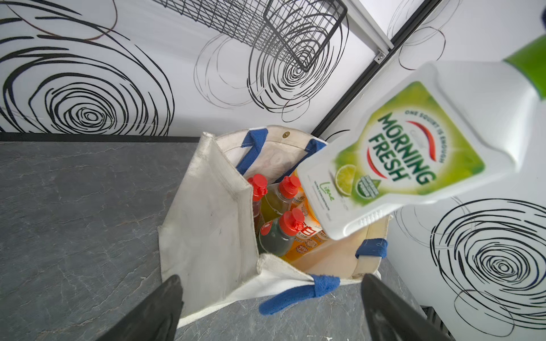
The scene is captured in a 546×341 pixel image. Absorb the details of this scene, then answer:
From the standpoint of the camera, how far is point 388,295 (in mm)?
75

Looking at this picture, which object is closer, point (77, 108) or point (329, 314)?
point (77, 108)

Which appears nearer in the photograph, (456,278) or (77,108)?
(77,108)

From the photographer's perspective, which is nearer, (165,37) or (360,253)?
(360,253)

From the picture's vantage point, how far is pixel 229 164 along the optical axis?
7.30 inches

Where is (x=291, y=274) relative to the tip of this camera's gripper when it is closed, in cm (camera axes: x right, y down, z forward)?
(1.7, 2.8, 6.1)

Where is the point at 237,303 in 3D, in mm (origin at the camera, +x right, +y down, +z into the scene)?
(-60, 219, 340)

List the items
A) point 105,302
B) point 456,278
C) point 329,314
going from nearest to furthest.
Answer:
point 105,302
point 329,314
point 456,278

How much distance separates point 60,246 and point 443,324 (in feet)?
3.29

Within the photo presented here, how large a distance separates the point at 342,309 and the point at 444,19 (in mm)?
823

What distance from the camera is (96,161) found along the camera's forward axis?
1.156ft

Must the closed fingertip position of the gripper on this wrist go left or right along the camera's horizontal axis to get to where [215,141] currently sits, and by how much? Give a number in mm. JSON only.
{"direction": "left", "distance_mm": 55}

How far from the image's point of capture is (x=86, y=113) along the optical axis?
0.37 meters

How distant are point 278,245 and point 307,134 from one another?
0.583ft

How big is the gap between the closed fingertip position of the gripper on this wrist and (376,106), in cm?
14.8

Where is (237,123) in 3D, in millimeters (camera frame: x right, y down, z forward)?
(-106, -145, 602)

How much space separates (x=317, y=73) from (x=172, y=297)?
656mm

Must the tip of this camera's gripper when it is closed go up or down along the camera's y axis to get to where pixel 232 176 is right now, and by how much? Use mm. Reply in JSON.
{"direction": "up", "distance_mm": 47}

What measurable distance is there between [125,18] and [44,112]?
0.21 meters

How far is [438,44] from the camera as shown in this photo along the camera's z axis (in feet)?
1.91

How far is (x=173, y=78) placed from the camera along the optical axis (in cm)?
40.7

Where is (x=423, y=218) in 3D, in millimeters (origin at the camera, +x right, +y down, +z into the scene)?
(515, 146, 640)

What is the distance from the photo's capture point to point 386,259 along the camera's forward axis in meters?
0.67

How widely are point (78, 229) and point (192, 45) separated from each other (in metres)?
0.35

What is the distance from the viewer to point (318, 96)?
2.306 feet

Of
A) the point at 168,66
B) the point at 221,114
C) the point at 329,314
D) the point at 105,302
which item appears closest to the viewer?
the point at 105,302

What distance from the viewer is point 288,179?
291 mm
